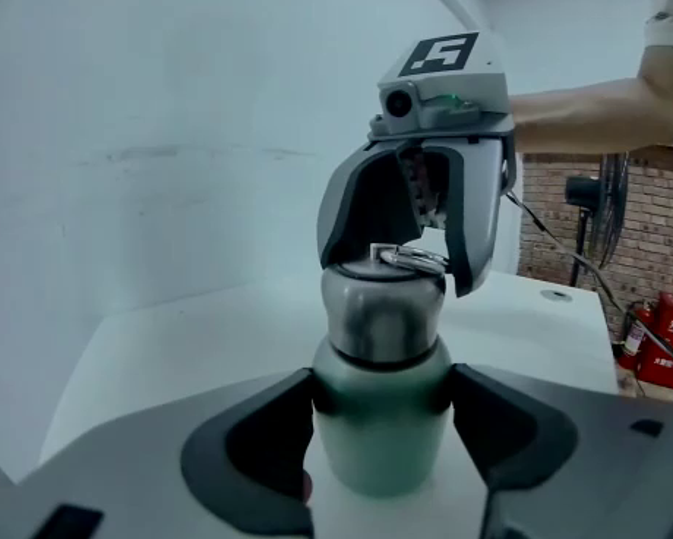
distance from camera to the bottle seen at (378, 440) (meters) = 0.09
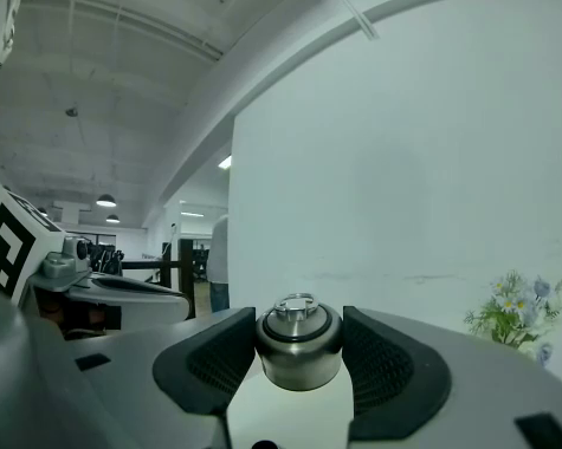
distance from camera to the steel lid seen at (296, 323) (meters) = 0.09
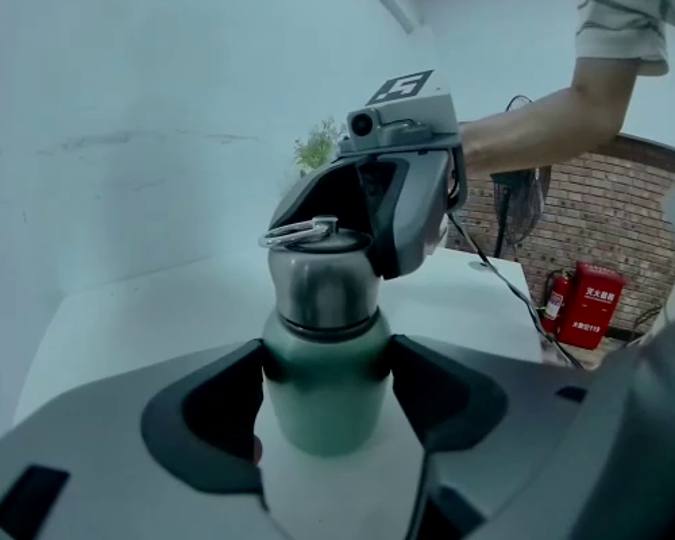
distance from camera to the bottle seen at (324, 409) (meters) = 0.11
